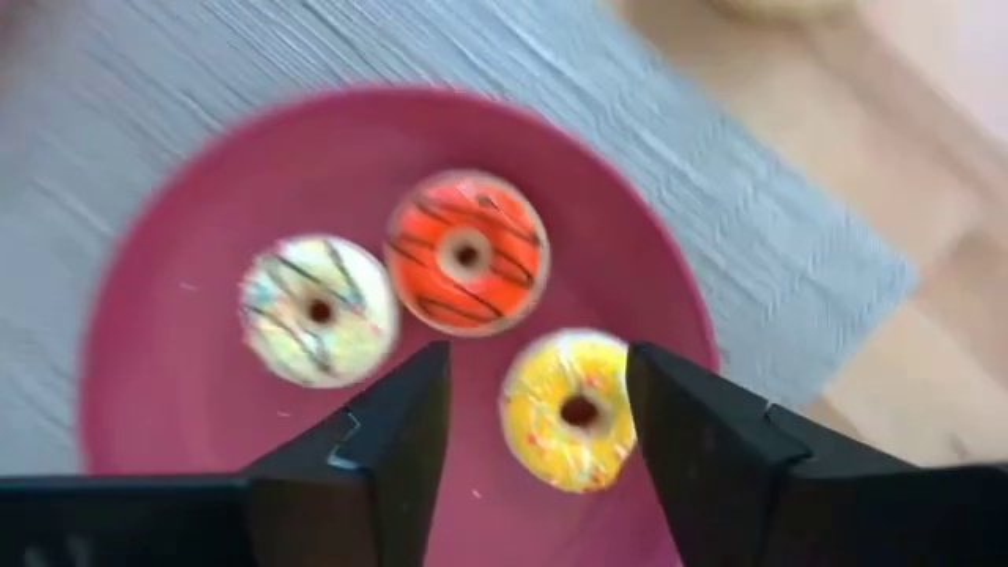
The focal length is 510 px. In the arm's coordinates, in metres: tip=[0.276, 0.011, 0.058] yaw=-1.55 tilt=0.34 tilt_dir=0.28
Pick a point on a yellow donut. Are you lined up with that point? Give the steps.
Yellow donut: at (570, 408)
Going straight down, the gripper lands at: (551, 337)
Gap right in the picture ≈ 0.006 m
Gap up in the picture ≈ -0.022 m
Picture right, in the arm's axes = (cos(yaw), sin(yaw)) = (cos(-1.55), sin(-1.55)) = (0.021, -1.000)
Picture up, in the arm's axes = (-sin(yaw), cos(yaw)) = (1.000, 0.021)
Move = gap right × picture right + gap up × picture up = 0.006 × (0.021, -1.000) + (-0.022) × (1.000, 0.021) = (-0.022, -0.006) m
Target = tip + move = (0.276, 0.011) + (-0.022, -0.006) = (0.254, 0.005) m
Distance to move = √((-0.022)² + (-0.006)²) = 0.023 m
Lined up (within 0.02 m)? 0.023 ≥ 0.02, so no
